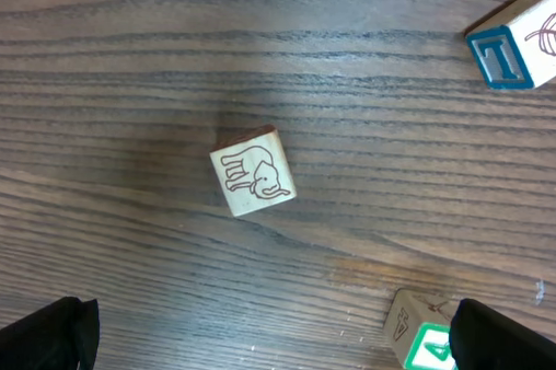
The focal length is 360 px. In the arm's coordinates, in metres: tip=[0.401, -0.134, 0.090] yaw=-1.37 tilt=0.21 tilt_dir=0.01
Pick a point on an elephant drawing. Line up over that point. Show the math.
Elephant drawing: pixel (257, 180)
Going straight down, the gripper lands at: (252, 212)
Gap right in the picture ≈ 0.002 m
Gap up in the picture ≈ 0.024 m
Picture right, in the arm's axes = (cos(yaw), sin(yaw)) = (cos(-1.37), sin(-1.37)) = (0.199, -0.980)
Picture up, in the arm's axes = (-sin(yaw), cos(yaw)) = (0.980, 0.199)
Move = gap right * picture right + gap up * picture up = 0.002 * (0.199, -0.980) + 0.024 * (0.980, 0.199) = (0.024, 0.003) m
New position = tip + move = (0.401, -0.134) + (0.024, 0.003) = (0.425, -0.131) m
Distance to move = sqrt(0.024^2 + 0.003^2) = 0.024 m
Already lined up (within 0.02 m)? 0.024 >= 0.02, so no
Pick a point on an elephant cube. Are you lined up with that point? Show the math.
Elephant cube: pixel (248, 159)
Going straight down, the gripper lands at: (252, 212)
Gap right in the picture ≈ -0.002 m
Gap up in the picture ≈ 0.033 m
Picture right, in the arm's axes = (cos(yaw), sin(yaw)) = (cos(-1.37), sin(-1.37)) = (0.199, -0.980)
Picture up, in the arm's axes = (-sin(yaw), cos(yaw)) = (0.980, 0.199)
Move = gap right * picture right + gap up * picture up = -0.002 * (0.199, -0.980) + 0.033 * (0.980, 0.199) = (0.032, 0.009) m
New position = tip + move = (0.401, -0.134) + (0.032, 0.009) = (0.433, -0.125) m
Distance to move = sqrt(0.032^2 + 0.009^2) = 0.033 m
Lined up (within 0.02 m)? 0.033 >= 0.02, so no
